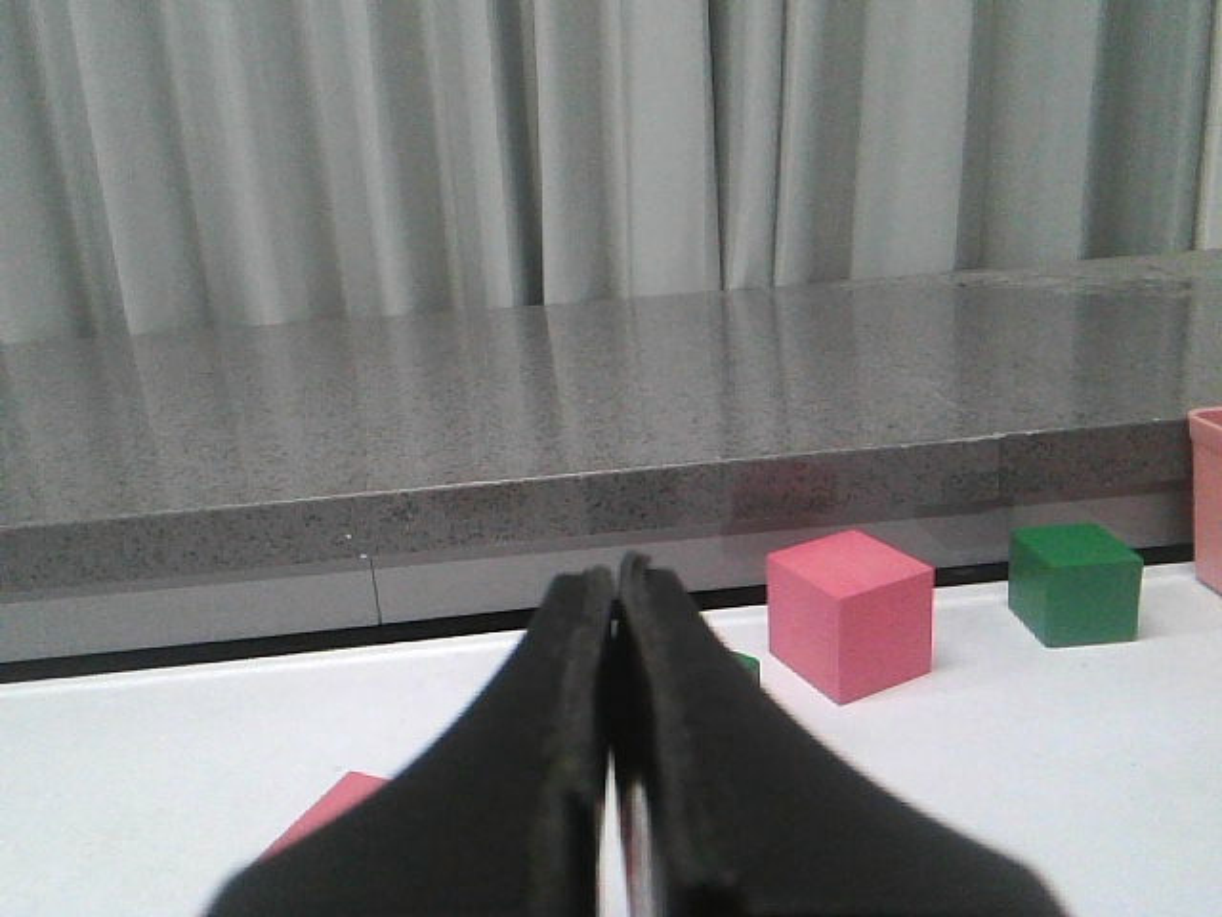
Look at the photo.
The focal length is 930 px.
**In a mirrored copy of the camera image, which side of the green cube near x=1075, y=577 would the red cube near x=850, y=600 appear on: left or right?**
right

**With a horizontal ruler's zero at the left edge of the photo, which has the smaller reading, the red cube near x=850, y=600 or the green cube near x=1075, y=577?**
the red cube

